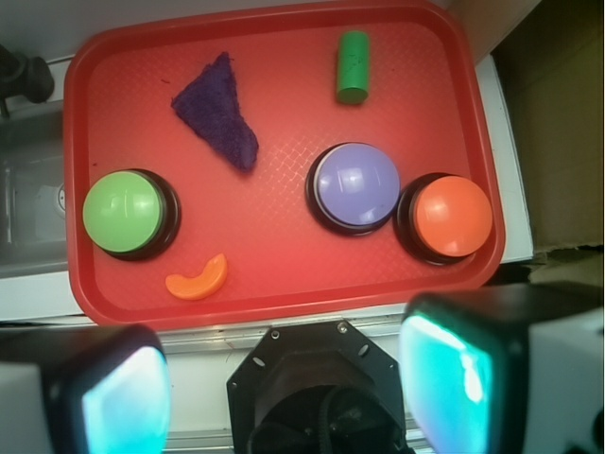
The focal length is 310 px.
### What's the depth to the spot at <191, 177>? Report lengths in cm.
29.5 cm.

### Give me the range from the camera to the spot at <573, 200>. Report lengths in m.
0.260 m.

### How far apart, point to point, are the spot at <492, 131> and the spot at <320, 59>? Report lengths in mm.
191 mm.

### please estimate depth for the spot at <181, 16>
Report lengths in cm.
30.3 cm.

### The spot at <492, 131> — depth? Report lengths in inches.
12.1 in.

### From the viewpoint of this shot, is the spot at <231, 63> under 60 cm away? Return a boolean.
True

